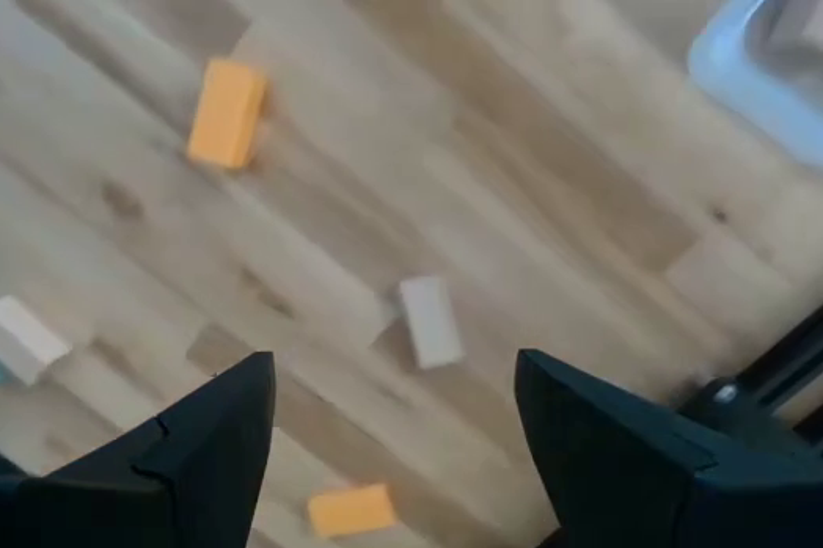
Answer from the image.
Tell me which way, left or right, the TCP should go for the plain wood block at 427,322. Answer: My answer: right.
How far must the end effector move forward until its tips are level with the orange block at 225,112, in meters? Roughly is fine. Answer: The orange block at 225,112 is 0.23 m ahead.
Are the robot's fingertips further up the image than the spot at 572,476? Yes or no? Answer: Yes.
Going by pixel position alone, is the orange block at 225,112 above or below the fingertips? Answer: The orange block at 225,112 appears above the fingertips in the image.
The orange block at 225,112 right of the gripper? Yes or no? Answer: no
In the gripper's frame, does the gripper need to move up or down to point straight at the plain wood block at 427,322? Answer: Move down.
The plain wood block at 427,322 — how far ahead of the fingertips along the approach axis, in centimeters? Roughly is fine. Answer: 22 cm along the approach axis.
